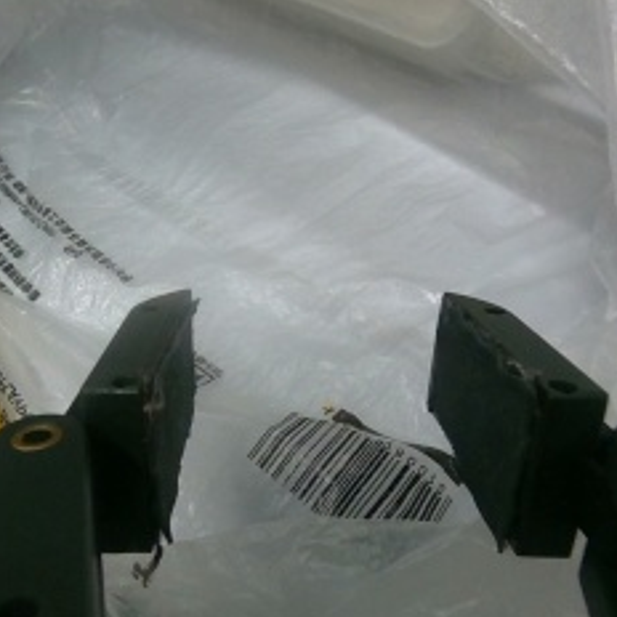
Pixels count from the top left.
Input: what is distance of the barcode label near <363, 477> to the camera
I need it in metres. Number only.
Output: 0.114
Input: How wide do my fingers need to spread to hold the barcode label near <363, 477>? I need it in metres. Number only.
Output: 0.017
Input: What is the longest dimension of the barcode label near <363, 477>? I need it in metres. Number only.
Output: 0.040
